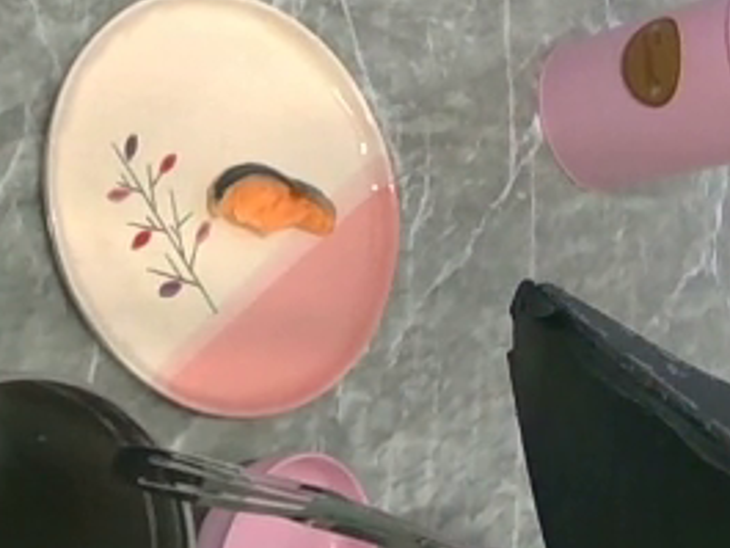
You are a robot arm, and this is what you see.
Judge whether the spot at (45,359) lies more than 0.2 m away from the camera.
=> Yes.
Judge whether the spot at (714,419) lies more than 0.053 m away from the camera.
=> Yes.
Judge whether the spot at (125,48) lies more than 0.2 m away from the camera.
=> Yes.
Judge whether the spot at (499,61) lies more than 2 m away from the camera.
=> No.
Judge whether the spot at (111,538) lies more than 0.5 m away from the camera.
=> No.
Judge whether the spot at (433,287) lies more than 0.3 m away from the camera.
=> Yes.
